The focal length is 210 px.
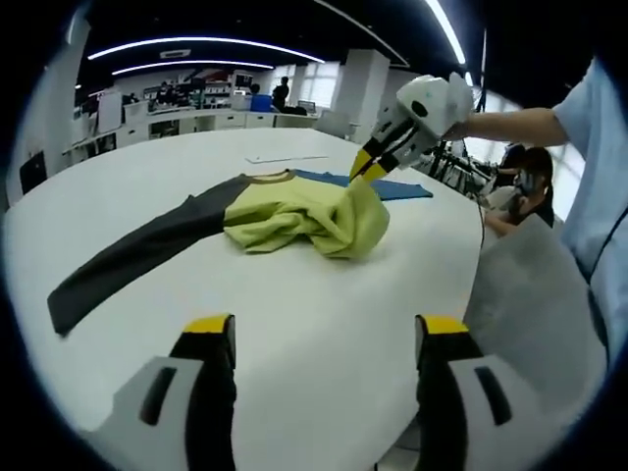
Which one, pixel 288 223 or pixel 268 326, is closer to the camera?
pixel 268 326

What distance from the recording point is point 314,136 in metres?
1.01

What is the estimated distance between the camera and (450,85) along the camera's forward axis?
0.16m

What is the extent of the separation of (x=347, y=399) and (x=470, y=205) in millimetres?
798

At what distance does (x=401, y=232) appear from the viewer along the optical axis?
1.186 ft

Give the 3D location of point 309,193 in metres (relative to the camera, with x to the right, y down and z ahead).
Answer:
(-0.027, -0.074, 0.406)

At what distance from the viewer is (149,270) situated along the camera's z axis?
7.12 inches

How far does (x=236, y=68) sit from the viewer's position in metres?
4.47

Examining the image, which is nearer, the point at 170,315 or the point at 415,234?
the point at 170,315

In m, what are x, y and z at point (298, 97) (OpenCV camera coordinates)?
(-0.719, -3.965, 5.201)

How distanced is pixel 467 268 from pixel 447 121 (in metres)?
0.26

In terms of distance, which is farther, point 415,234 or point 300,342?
point 415,234

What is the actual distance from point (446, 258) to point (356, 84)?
4535 millimetres

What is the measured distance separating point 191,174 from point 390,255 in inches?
18.30

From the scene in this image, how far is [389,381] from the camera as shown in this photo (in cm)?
14.1

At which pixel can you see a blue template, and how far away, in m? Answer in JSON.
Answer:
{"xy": [392, 186], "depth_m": 0.565}

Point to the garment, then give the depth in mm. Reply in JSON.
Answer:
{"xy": [304, 218], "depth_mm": 276}

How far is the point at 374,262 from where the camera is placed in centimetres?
27.7

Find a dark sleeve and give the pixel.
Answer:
[128,257]

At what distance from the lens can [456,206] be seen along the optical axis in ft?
1.93
